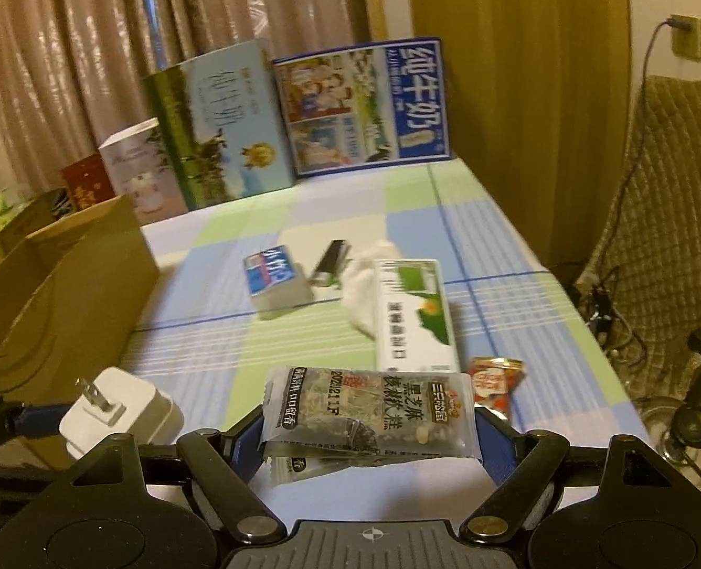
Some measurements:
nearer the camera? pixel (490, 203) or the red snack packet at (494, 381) The red snack packet at (494, 381)
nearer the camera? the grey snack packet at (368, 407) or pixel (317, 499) The grey snack packet at (368, 407)
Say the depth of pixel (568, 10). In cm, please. 57.2 centimetres
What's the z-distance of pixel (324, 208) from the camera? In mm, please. 584 millimetres
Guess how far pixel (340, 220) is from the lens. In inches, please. 21.3 inches
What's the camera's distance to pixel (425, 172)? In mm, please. 641 millimetres
